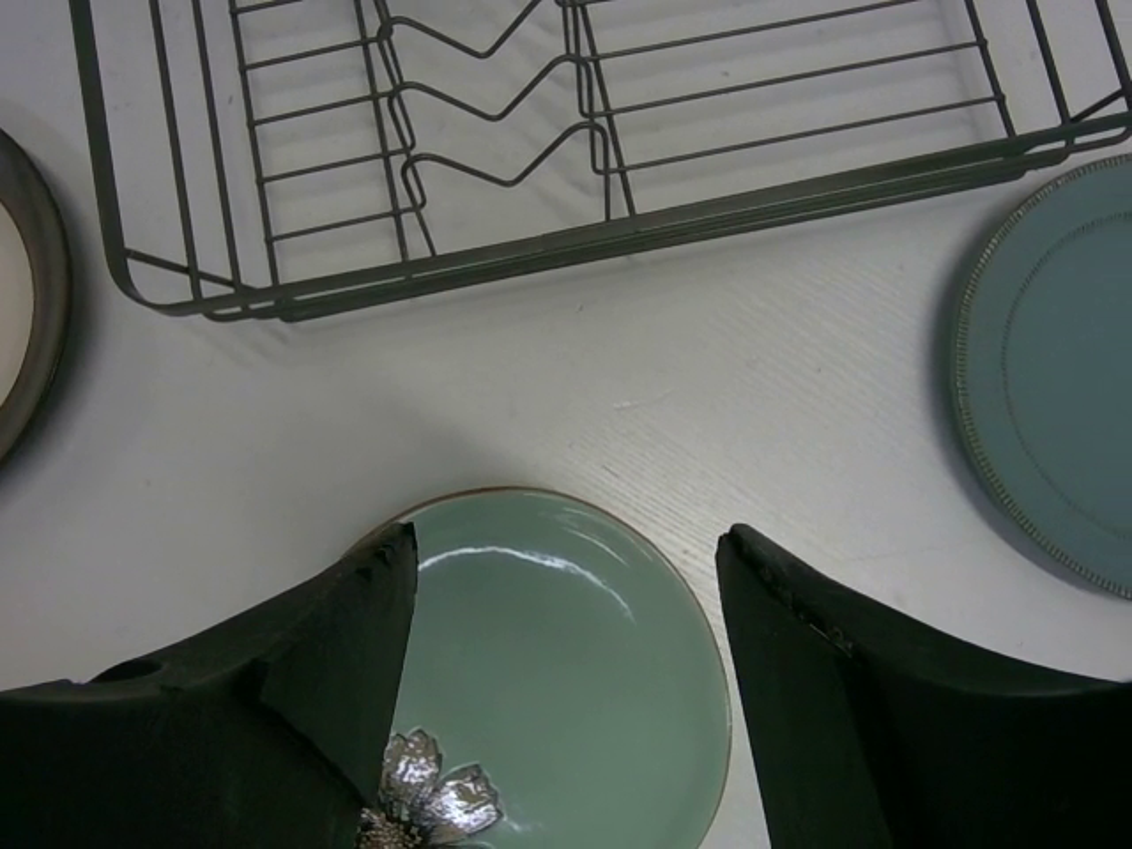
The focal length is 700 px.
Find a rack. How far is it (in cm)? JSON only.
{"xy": [312, 158], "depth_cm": 34.7}
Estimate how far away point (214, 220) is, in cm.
34.4
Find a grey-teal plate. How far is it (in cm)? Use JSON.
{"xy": [1044, 328], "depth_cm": 33.4}
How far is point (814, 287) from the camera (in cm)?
34.3
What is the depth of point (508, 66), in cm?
35.3
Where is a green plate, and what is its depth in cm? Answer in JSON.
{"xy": [563, 667], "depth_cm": 31.8}
